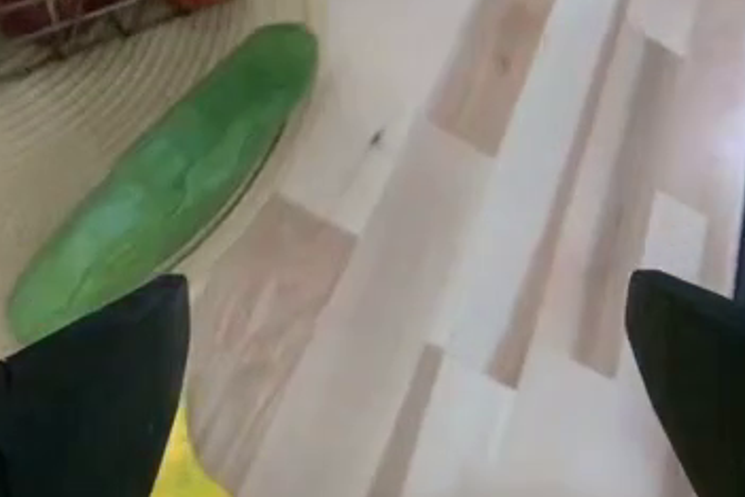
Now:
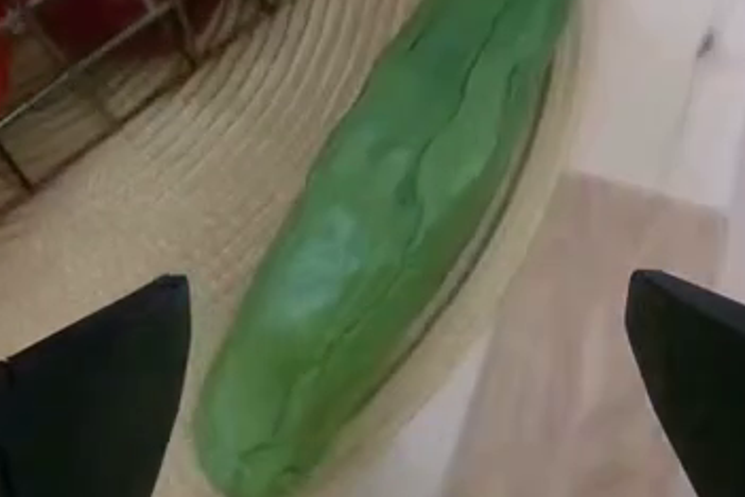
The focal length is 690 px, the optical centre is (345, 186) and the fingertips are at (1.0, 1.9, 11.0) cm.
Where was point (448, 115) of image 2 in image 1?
[213, 143]
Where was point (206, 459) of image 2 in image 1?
[14, 314]
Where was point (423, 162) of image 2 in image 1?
[192, 166]
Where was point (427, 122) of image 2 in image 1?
[199, 143]
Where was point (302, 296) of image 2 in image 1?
[100, 230]
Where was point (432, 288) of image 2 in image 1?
[179, 244]
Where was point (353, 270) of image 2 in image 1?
[135, 222]
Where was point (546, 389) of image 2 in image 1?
[231, 316]
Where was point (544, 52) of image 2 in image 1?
[279, 119]
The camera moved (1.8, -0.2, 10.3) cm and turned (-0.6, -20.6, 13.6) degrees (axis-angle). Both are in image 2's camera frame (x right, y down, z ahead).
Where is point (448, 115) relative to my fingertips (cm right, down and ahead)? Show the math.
In image 1: (213, 143)
Lens distortion: small
With the camera's turn undone = (213, 143) rotated by (0.6, 20.6, -13.6) degrees = (454, 139)
Shift in y = 139 - 115 = 24 px
Pixels from centre = 139 - 186 = -47 px
Depth = (focal length · move down - pixels from centre · move ahead) / shift = (690 · (-0.2) - (-47) · 10.3) / 24 = (-138 - (-484.1)) / 24 = 346.1 / 24 = 14.4 cm
Right of the camera = (x - centre x) · depth / focal length = (448 - 345) · 14.4 / 690 = 2.1 cm
Down from the camera = (y - centre y) · depth / focal length = (115 - 186) · 14.4 / 690 = -1.5 cm
From the fingertips = (right, down, depth) - fingertips = (2.1, -1.5, 14.4) - (1.0, 1.9, 11.0) = (1.1, -3.4, 3.4) cm
Is that point where the fingertips would close? no
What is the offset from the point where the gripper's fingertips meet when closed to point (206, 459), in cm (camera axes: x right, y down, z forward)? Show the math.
In image 1: (14, 314)
Lens distortion: small
With the camera's turn undone = (14, 314) rotated by (0.6, 20.6, -13.6) degrees = (316, 335)
Shift in y = 335 - 459 = -124 px
Pixels from centre = 335 - 186 = 149 px
Depth = (focal length · move down - pixels from centre · move ahead) / shift = (690 · (-0.2) - 149 · 10.3) / (-124) = (-138 - 1534.7) / (-124) = -1672.7 / (-124) = 13.5 cm
Right of the camera = (x - centre x) · depth / focal length = (206 - 345) · 13.5 / 690 = -2.7 cm
Down from the camera = (y - centre y) · depth / focal length = (459 - 186) · 13.5 / 690 = 5.3 cm
From the fingertips = (right, down, depth) - fingertips = (-2.7, 5.3, 13.5) - (1.0, 1.9, 11.0) = (-3.7, 3.4, 2.5) cm
Is that point where the fingertips would close? no
